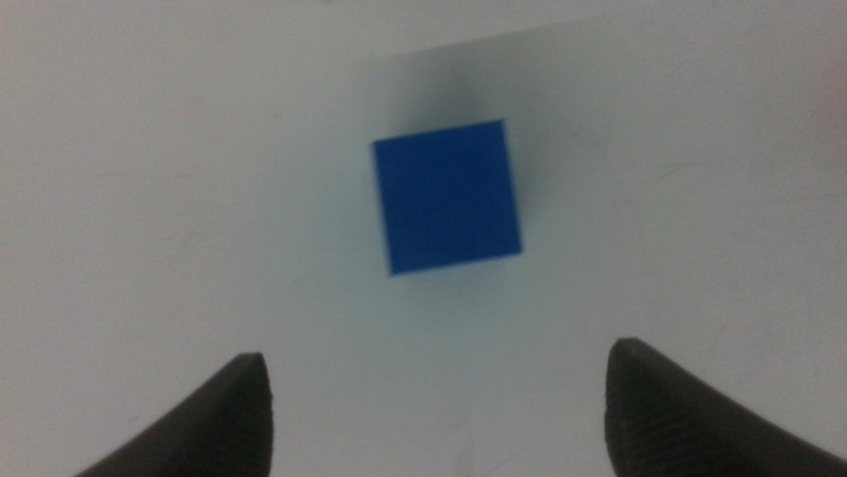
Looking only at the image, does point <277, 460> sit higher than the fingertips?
No.

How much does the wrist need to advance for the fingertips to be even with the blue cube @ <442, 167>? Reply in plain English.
I'd say 3.8 in.

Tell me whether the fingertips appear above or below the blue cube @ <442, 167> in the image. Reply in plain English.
The fingertips appear below the blue cube @ <442, 167> in the image.

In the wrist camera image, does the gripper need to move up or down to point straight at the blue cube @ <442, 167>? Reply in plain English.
Up, in the image.

